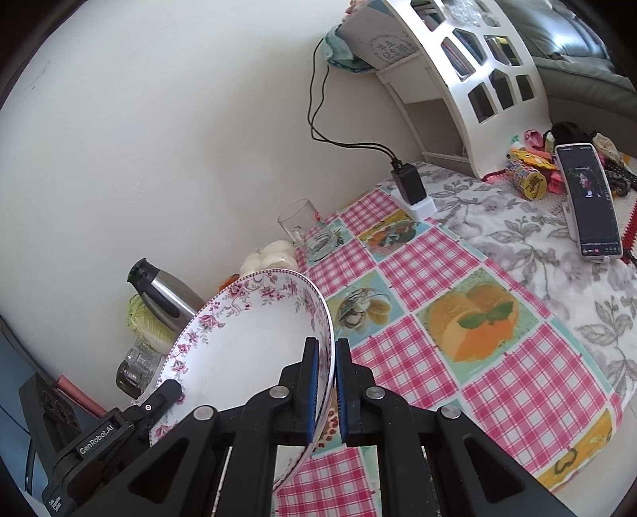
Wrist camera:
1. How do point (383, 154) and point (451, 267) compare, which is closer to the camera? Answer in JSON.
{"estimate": "point (451, 267)"}
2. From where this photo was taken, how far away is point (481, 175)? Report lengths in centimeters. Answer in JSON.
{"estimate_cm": 39.0}
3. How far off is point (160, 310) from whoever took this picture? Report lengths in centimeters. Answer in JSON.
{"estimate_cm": 52.3}
